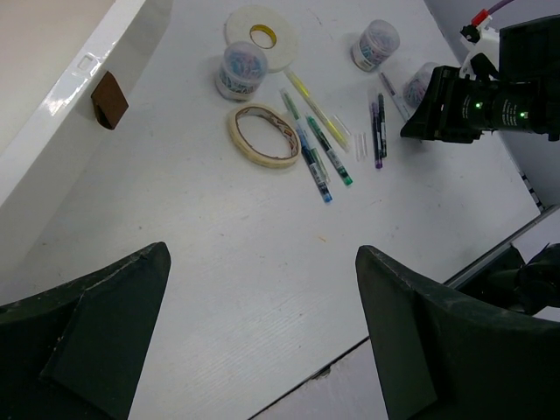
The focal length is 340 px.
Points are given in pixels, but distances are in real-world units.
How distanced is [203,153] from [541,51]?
388 millimetres

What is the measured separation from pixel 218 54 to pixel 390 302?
466mm

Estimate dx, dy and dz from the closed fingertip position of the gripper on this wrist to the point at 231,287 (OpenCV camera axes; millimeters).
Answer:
(-45, 71, 260)

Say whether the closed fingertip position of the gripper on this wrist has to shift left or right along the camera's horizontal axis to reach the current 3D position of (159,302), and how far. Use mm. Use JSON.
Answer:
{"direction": "left", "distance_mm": 42}

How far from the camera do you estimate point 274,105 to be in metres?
0.494

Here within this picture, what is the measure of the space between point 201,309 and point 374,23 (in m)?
0.497

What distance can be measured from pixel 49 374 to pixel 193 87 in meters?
0.438

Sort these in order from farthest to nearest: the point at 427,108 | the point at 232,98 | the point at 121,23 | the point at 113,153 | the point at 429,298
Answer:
the point at 427,108 → the point at 232,98 → the point at 113,153 → the point at 121,23 → the point at 429,298

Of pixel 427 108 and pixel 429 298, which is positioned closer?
pixel 429 298

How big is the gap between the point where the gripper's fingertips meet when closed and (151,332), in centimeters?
5.4

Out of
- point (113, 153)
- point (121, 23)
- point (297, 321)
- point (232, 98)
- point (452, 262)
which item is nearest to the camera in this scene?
point (121, 23)

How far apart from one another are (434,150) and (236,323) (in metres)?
0.437

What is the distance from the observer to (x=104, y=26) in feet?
0.645

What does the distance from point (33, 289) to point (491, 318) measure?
0.397 meters

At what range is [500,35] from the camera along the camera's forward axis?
378 mm

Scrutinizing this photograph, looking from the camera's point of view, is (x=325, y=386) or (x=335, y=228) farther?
(x=335, y=228)

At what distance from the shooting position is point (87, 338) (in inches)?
3.43

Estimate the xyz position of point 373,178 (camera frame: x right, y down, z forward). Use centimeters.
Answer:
(15.2, -5.4, 52.4)

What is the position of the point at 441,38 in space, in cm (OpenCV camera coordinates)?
(33.3, -34.7, 67.3)

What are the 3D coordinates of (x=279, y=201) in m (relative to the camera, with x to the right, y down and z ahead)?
(0.008, -0.015, 0.459)

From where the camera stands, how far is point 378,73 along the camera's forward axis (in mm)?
584

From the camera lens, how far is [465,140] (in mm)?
491

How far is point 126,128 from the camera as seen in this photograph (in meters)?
0.412

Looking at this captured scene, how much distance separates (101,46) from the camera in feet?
0.633

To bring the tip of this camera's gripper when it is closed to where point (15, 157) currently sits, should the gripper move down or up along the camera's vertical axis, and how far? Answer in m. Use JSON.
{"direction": "up", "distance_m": 0.044}

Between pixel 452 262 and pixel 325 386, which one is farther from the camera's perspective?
pixel 452 262

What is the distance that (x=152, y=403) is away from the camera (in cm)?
35.1
